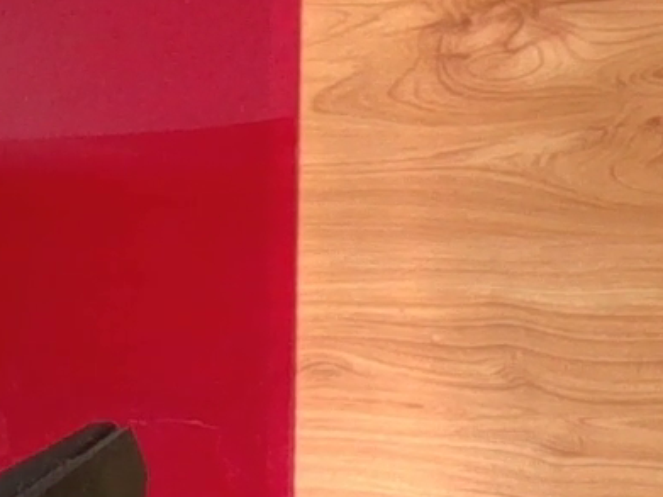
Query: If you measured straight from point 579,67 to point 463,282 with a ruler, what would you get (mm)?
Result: approximately 70 millimetres
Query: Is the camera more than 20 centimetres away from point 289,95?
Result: yes
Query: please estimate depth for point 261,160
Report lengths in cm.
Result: approximately 34.3 centimetres
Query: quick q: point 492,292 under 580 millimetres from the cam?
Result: yes
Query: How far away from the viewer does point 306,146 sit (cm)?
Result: approximately 33.8 centimetres
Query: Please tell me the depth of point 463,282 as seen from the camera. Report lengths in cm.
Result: approximately 31.7 centimetres
